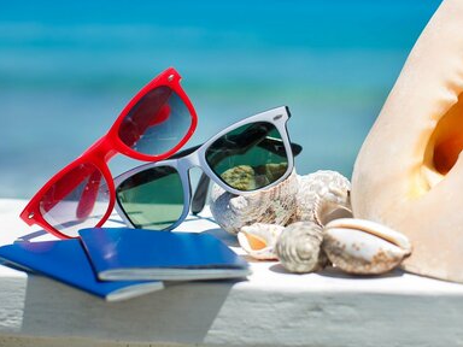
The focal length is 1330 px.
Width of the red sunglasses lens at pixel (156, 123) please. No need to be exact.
About 2 inches.
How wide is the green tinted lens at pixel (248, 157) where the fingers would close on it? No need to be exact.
Probably around 2 inches.
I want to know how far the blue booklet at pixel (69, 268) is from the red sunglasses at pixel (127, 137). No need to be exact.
It's about 5 inches.
